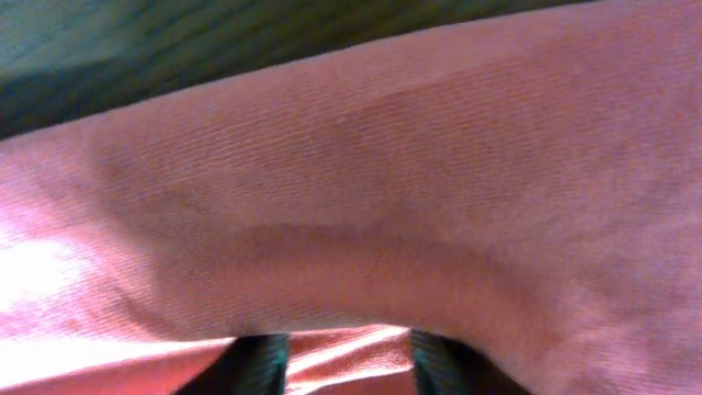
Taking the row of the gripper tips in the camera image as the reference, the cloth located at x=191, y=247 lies above it.
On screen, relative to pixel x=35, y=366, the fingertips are higher.
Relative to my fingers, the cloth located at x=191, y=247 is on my left.
